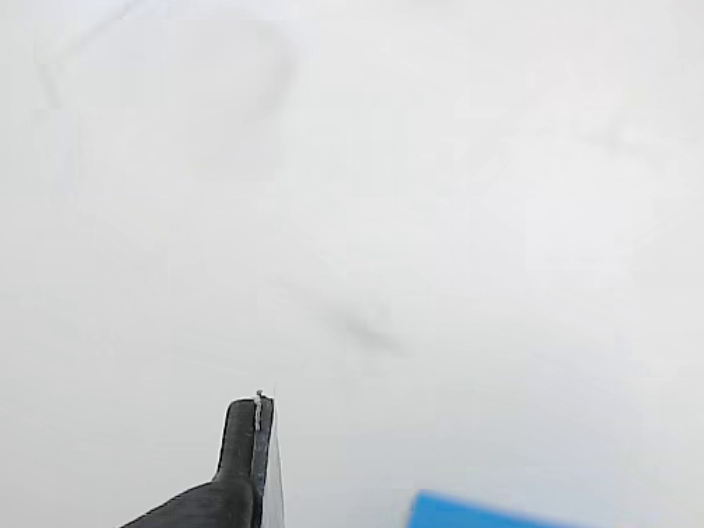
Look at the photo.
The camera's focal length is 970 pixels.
(1) Quick one: depth of pixel [517, 183]?
Solution: 274mm
(2) Give me the range from the camera to pixel [104, 113].
Solution: 332mm
(3) In this picture, how far from the camera is pixel [619, 361]?
Solution: 238mm
(4) What's the depth of pixel [137, 222] in this frame?
Solution: 306mm
(5) Compute the norm of the vector from pixel [137, 222] to pixel [517, 183].
Solution: 122mm
(6) Of pixel [252, 141] and pixel [556, 500], which one is farther from the camera?
Solution: Pixel [252, 141]
(7) How far is it from pixel [104, 113] over to pixel [252, 141]?
Solution: 64mm
